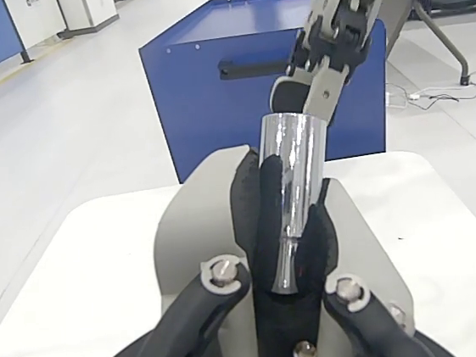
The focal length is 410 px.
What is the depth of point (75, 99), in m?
3.289
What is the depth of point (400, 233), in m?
0.517
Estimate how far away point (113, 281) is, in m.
0.509
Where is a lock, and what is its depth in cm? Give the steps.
Location: (290, 155)
Opposite edges: (285, 294), (294, 112)
Apparent size = sqrt((294 - 285)^2 + (294 - 112)^2) = 182 px
Actual size: about 5.5 cm
Distance from the camera = focal length * actual size / apparent size = 410 * 5.5 / 182 = 12.4 cm
